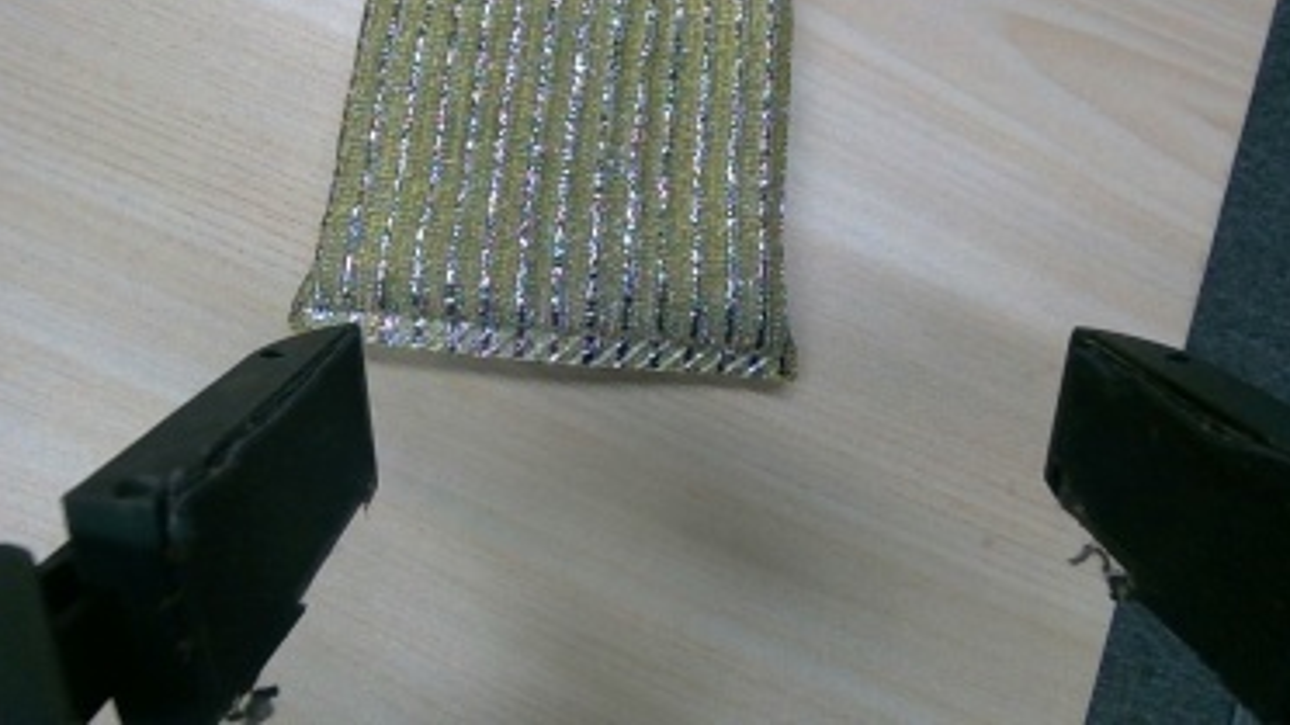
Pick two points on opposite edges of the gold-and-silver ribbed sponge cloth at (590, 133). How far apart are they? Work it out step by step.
True size ~ 9.1 cm
Opposite edges: (342, 131), (783, 135)
Size in the image = sqrt((783 - 342)**2 + (135 - 131)**2) = 441 px
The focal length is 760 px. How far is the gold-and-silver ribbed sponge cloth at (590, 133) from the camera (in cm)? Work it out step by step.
Depth = focal length * true size / size in the image = 760 * 9.1 / 441 = 15.7 cm
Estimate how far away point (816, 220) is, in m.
0.157
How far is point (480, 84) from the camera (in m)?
0.158
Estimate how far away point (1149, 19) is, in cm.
17.2
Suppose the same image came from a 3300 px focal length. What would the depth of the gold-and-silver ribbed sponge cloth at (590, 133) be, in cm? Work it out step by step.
Depth = focal length * true size / size in the image = 3300 * 9.1 / 441 = 68.1 cm
